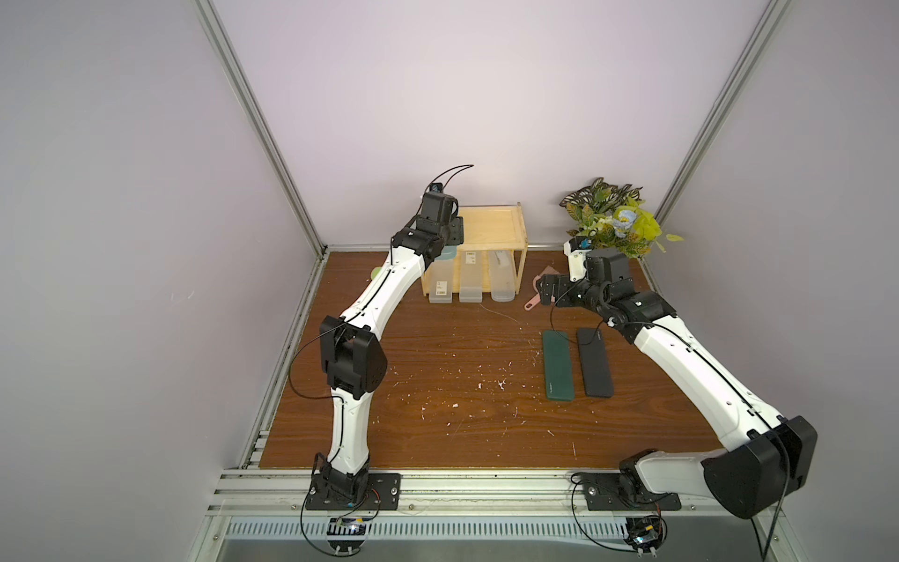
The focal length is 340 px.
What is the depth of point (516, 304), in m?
1.07
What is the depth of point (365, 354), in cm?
51.4
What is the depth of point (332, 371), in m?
0.56
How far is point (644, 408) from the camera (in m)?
0.87
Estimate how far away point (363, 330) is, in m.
0.52
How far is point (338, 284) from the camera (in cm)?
113.9
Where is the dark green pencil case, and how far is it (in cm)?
(557, 362), 94.7 cm
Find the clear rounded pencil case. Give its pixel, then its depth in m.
(501, 263), 1.146 m
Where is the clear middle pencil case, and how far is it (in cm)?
(470, 263), 113.4 cm
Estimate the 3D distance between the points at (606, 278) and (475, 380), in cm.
48.2
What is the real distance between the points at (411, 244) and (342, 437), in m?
0.37
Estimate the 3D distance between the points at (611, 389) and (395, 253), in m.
0.66
